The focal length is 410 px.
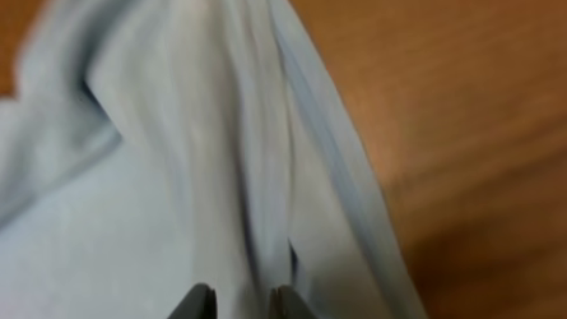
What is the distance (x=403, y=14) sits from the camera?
14.5 cm

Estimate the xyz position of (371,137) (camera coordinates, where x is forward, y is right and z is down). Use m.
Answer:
(0.141, 0.029, -0.007)

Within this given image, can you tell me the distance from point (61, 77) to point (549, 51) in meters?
0.17

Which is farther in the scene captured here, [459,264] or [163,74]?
[163,74]

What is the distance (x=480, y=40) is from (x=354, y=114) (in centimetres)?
4.5

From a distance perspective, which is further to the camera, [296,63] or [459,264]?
[296,63]

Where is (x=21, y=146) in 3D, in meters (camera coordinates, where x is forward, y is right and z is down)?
(0.165, -0.112, -0.006)

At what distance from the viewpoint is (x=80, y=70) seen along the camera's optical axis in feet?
0.53

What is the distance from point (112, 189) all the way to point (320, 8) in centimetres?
10.6

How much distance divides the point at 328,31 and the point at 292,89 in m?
0.03

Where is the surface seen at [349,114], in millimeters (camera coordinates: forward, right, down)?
(144, 22, -15)

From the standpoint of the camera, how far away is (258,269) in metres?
0.14

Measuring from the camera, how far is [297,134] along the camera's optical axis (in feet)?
0.48

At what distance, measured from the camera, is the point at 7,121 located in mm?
174

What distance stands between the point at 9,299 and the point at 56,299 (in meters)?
0.03

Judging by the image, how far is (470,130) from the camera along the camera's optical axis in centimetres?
13.5

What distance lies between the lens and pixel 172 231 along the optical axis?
15.2 centimetres

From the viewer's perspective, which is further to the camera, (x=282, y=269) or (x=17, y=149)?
(x=17, y=149)

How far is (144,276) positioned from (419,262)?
97 mm

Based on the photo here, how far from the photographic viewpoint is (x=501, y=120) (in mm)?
133

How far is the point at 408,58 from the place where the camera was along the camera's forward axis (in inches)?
5.60
